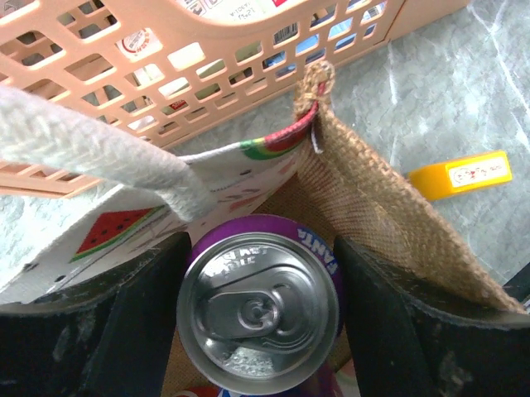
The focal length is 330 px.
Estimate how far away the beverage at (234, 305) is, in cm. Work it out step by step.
Real size ≈ 5.4 cm
Edges: (177, 305), (339, 305)
Apparent size = 339 - 177 = 162 px
Distance from the camera = focal length · real size / apparent size = 330 · 5.4 / 162 = 11.0 cm
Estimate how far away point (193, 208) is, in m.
0.091
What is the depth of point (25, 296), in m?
0.094
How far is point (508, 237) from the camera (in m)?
0.214
